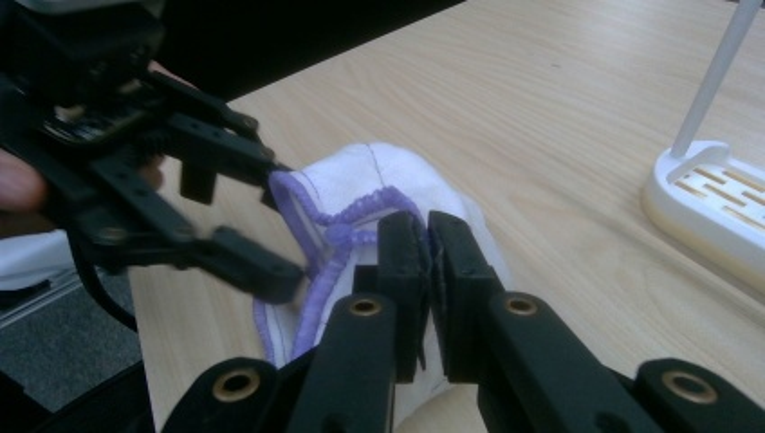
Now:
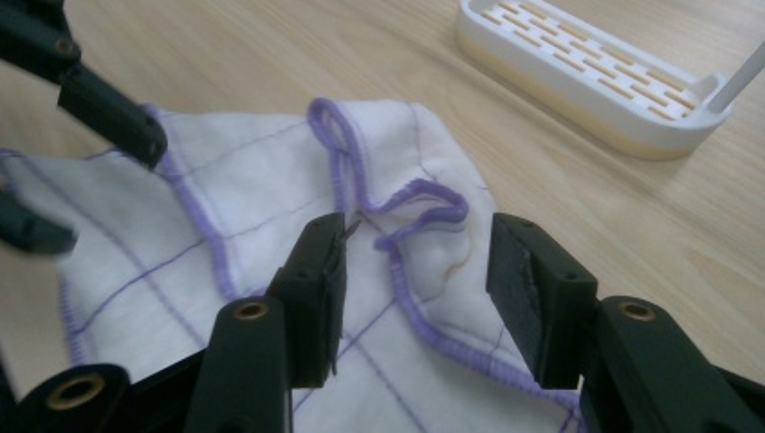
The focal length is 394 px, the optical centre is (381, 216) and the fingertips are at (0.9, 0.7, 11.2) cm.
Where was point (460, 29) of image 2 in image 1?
[652, 201]
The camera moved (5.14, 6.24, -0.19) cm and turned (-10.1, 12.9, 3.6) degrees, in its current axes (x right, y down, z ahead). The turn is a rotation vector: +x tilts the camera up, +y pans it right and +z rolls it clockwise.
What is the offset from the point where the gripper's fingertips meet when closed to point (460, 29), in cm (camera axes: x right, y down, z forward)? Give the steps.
In image 1: (652, 201)
Lens distortion: small
With the camera's turn undone = (652, 201) rotated by (10.1, -12.9, -3.6) degrees = (538, 123)
Parallax in y = 123 - 29 = 94 px
Pixels from centre = 123 - 216 = -93 px
Depth = (focal length * move down - pixels from centre * move ahead) / parallax = (394 * 6.24 - (-93) * (-0.19)) / 94 = (2458.56 - 17.67) / 94 = 2440.89 / 94 = 26.0 cm
Right of the camera = (x - centre x) * depth / focal length = (460 - 381) * 26.0 / 394 = 5.2 cm
Down from the camera = (y - centre y) * depth / focal length = (29 - 216) * 26.0 / 394 = -12.3 cm
Offset = (right, down, depth) - fingertips = (5.2, -12.3, 26.0) - (0.9, 0.7, 11.2) = (4.3, -13.0, 14.8) cm
If I closed now, would that point be between the fingertips? no
